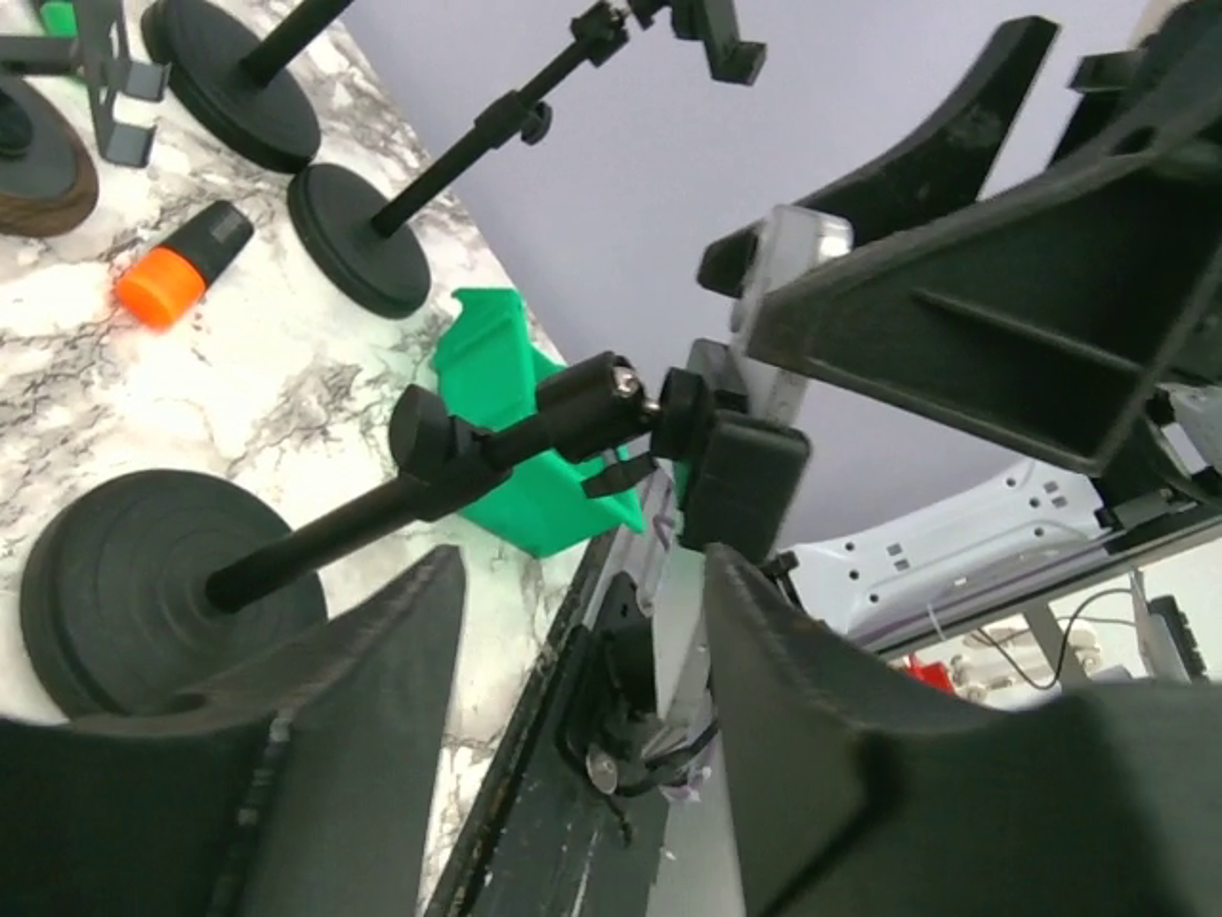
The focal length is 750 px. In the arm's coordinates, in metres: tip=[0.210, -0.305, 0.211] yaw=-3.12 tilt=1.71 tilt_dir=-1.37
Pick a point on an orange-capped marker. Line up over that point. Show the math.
Orange-capped marker: pixel (167, 281)
Going straight down, the gripper lands at: (57, 849)
Gap right in the image ≈ -0.093 m, after correcting for the viewing angle (in raw pixels, the point is right of the landing spot)
Gap up in the image ≈ 0.204 m
Image right, in the arm's axes = (cos(yaw), sin(yaw)) = (cos(-3.12), sin(-3.12)) = (-1.000, -0.022)
Image up, in the arm's axes = (-sin(yaw), cos(yaw)) = (0.022, -1.000)
Move = gap right × image right + gap up × image up = -0.093 × (-1.000, -0.022) + 0.204 × (0.022, -1.000) = (0.097, -0.202) m
Goal = tip + move = (0.210, -0.305) + (0.097, -0.202) = (0.307, -0.507) m
Length of the move = √(0.097² + (-0.202)²) = 0.224 m
Already lined up (within 0.02 m)? 0.224 ≥ 0.02, so no
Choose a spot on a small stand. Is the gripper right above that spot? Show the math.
Small stand: pixel (231, 77)
Going straight down, the gripper lands at: (57, 849)
Gap right in the image ≈ -0.153 m, after correcting for the viewing angle (in raw pixels, the point is right of the landing spot)
Gap up in the image ≈ 0.386 m
Image right, in the arm's axes = (cos(yaw), sin(yaw)) = (cos(-3.12), sin(-3.12)) = (-1.000, -0.022)
Image up, in the arm's axes = (-sin(yaw), cos(yaw)) = (0.022, -1.000)
Move = gap right × image right + gap up × image up = -0.153 × (-1.000, -0.022) + 0.386 × (0.022, -1.000) = (0.161, -0.383) m
Goal = tip + move = (0.210, -0.305) + (0.161, -0.383) = (0.371, -0.688) m
Length of the move = √(0.161² + (-0.383)²) = 0.415 m
Lined up (within 0.02 m)? 0.415 ≥ 0.02, so no
